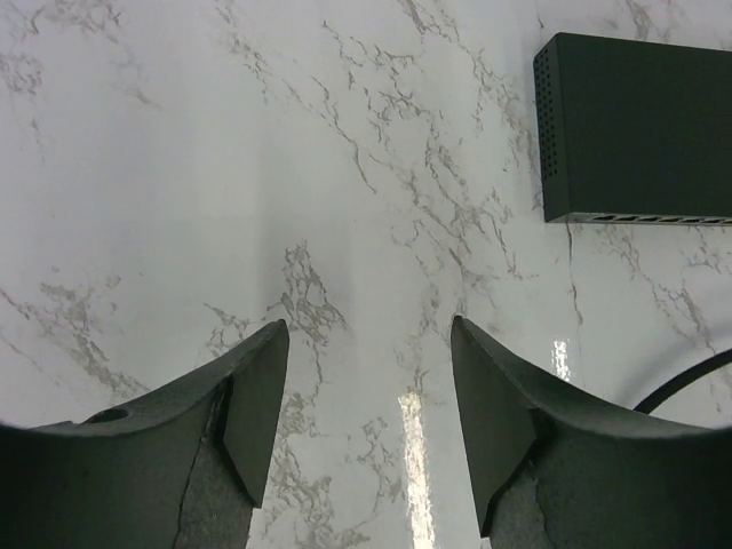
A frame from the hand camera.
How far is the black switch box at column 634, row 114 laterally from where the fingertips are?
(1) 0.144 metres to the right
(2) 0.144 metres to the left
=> (1)
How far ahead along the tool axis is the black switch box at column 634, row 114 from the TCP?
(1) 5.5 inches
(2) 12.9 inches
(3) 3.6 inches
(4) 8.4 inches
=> (1)
